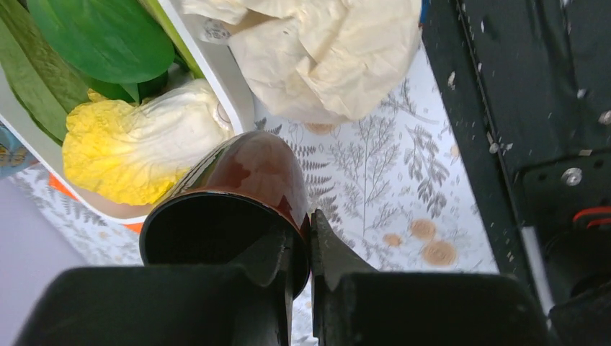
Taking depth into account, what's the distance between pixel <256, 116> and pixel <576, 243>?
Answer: 333 millimetres
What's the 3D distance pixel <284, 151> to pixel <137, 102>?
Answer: 213 millimetres
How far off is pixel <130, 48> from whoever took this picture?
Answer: 248 millimetres
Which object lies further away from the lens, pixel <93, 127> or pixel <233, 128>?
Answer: pixel <93, 127>
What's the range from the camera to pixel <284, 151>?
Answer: 151 millimetres
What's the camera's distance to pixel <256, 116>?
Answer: 340 millimetres
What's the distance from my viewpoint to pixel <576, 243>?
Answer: 282 millimetres
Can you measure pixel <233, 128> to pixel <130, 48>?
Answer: 103 millimetres
